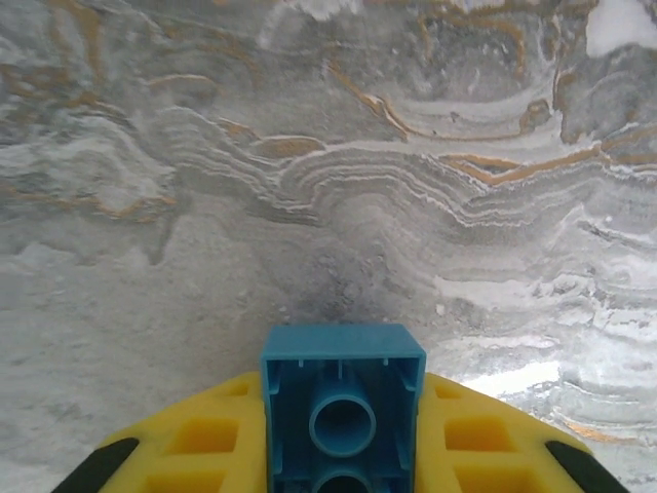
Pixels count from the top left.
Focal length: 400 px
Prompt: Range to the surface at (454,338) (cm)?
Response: 10.7 cm

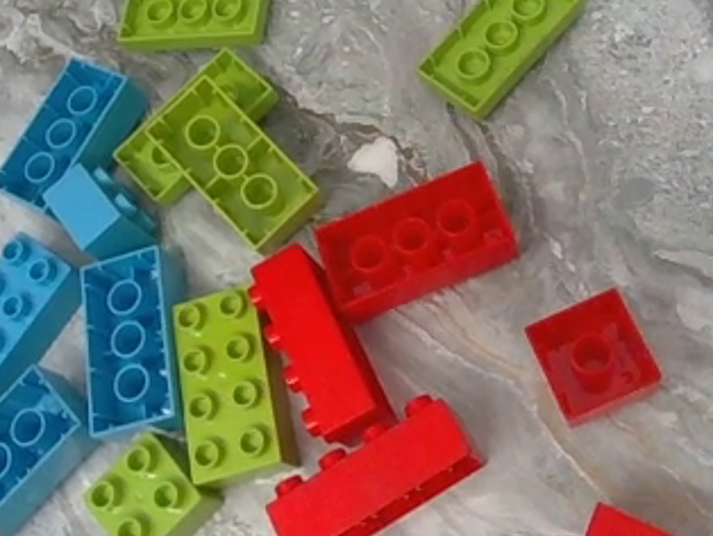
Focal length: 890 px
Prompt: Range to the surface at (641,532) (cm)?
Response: 24.7 cm

